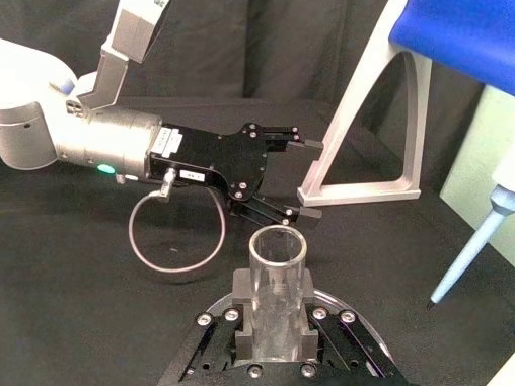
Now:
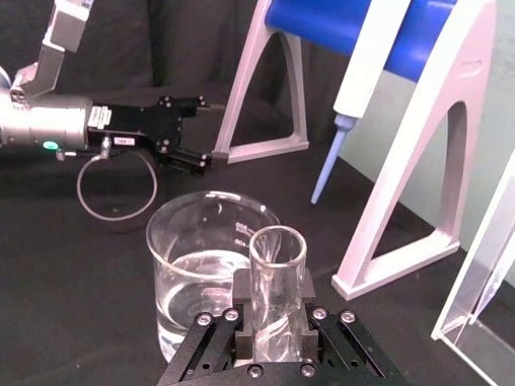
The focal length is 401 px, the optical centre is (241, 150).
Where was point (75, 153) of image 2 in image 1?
[137, 178]
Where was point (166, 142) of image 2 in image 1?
[243, 185]
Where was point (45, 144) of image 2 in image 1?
[100, 167]
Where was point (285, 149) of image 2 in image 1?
[389, 196]
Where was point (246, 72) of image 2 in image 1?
[356, 97]
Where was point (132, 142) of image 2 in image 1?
[201, 178]
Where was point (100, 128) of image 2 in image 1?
[166, 156]
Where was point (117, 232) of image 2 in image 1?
[170, 281]
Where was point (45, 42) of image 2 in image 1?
[105, 47]
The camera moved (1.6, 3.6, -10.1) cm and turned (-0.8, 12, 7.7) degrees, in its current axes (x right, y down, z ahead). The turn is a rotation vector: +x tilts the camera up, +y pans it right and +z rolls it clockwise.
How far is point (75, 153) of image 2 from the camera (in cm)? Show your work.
Same point in image 1: (137, 178)
Lens distortion: small
Without the rotation = (137, 178) rotated by (0.8, -12, -7.7) degrees = (46, 195)
Disparity in y = 195 - 153 = 42 px
Pixels from centre = 195 - 150 = 45 px
Depth = (focal length * move down - pixels from centre * move ahead) / disparity = (401 * 3.6 - 45 * (-10.1)) / 42 = (1443.6 - (-454.5)) / 42 = 1898.1 / 42 = 45.2 cm
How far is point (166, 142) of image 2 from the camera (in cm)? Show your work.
Same point in image 1: (243, 185)
Lens distortion: small
Without the rotation = (243, 185) rotated by (0.8, -12, -7.7) degrees = (163, 185)
Disparity in y = 185 - 142 = 43 px
Pixels from centre = 185 - 150 = 35 px
Depth = (focal length * move down - pixels from centre * move ahead) / disparity = (401 * 3.6 - 35 * (-10.1)) / 43 = (1443.6 - (-353.5)) / 43 = 1797.1 / 43 = 41.8 cm
